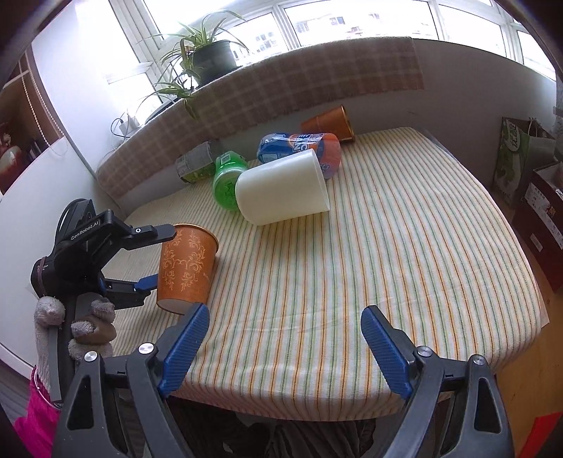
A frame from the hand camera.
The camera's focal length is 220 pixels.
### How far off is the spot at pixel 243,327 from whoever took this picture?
~19 cm

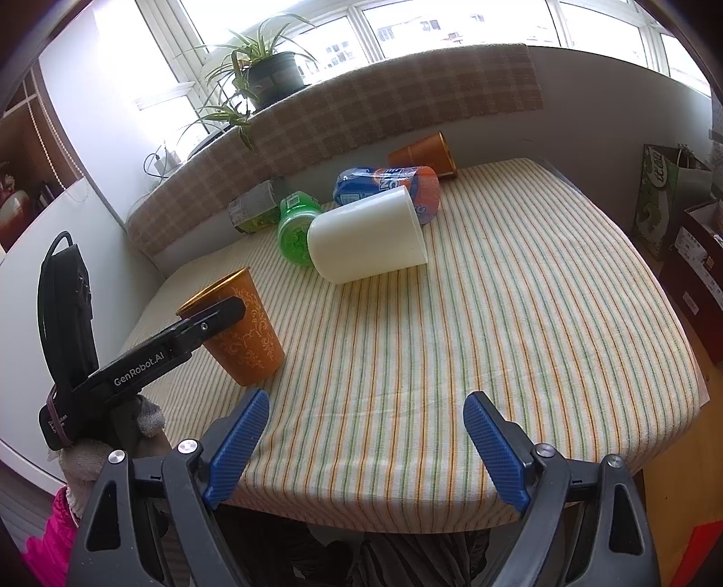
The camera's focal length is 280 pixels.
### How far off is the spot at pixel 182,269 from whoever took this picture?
~53 cm

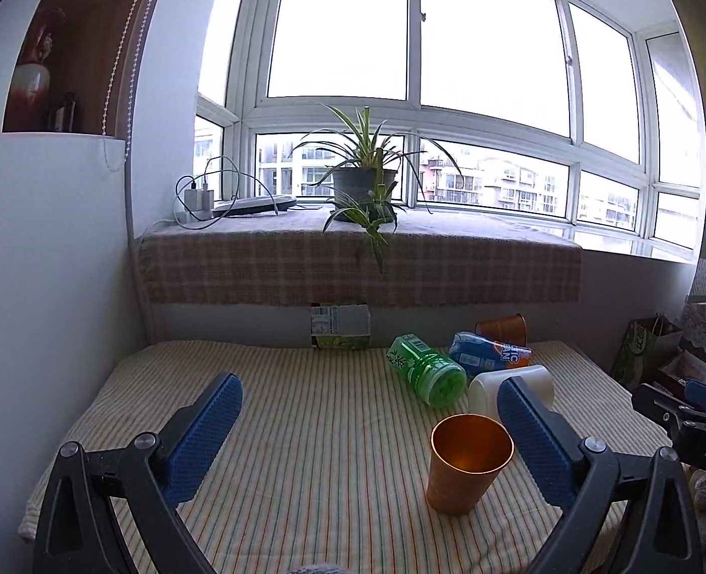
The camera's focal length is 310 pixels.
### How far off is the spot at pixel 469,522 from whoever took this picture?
~21 cm

